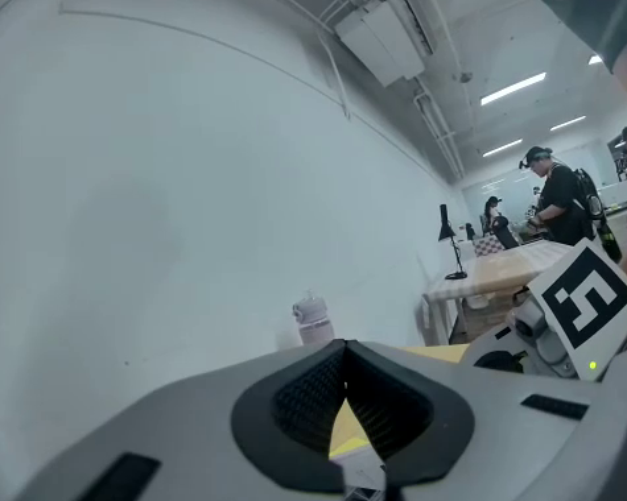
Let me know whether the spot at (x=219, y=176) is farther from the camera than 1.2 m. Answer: No.
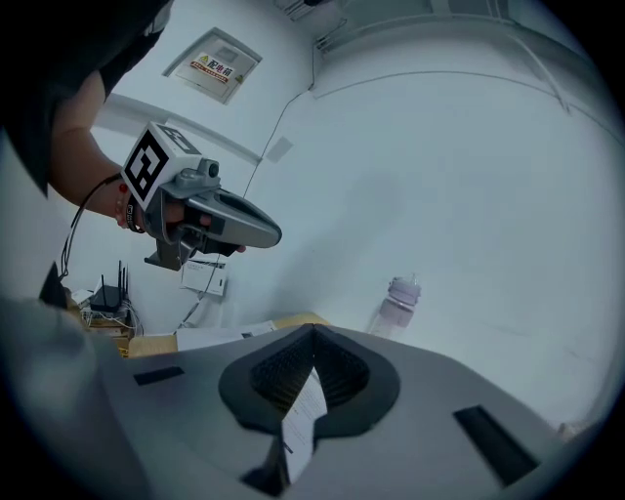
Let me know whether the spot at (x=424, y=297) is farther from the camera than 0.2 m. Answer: Yes.
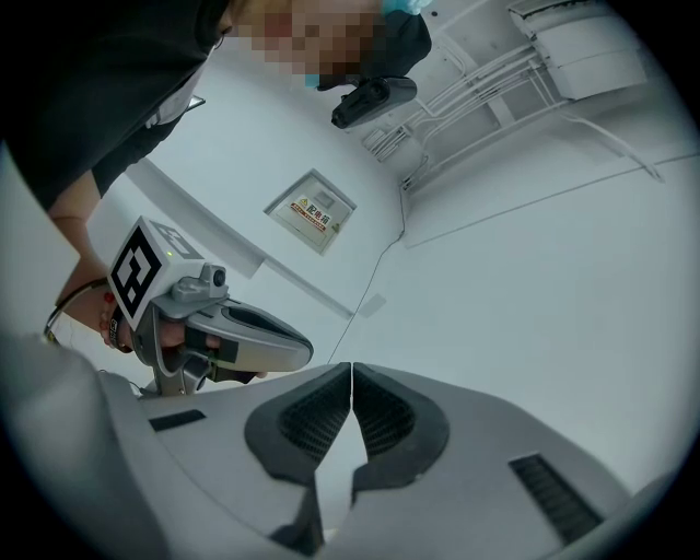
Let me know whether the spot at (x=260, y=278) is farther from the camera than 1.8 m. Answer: No.
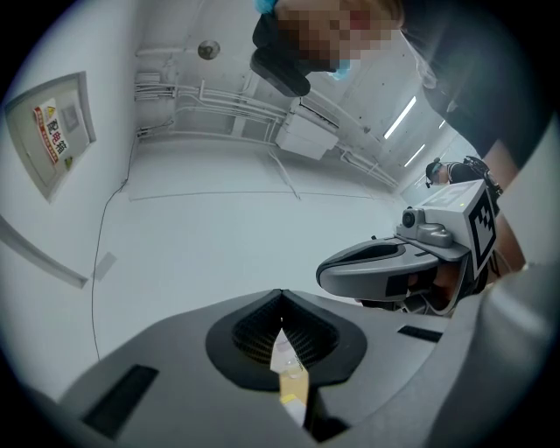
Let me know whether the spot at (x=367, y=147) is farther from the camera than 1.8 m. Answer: Yes.
